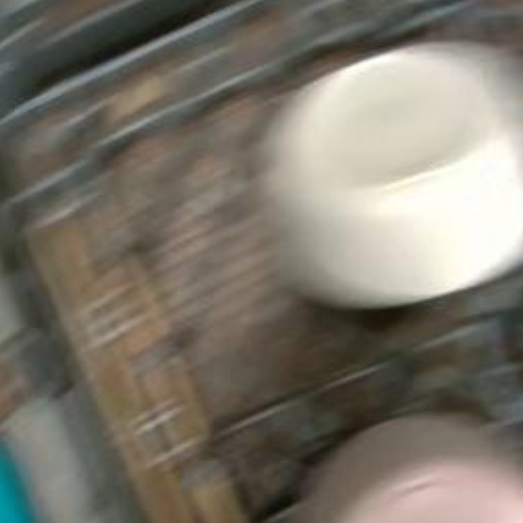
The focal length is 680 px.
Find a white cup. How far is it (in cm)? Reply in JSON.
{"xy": [418, 198], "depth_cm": 24.7}
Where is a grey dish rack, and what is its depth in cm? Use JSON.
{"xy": [77, 102], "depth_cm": 36.9}
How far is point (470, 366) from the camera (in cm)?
35.5
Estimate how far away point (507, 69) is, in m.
0.356
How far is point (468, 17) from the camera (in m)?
0.354
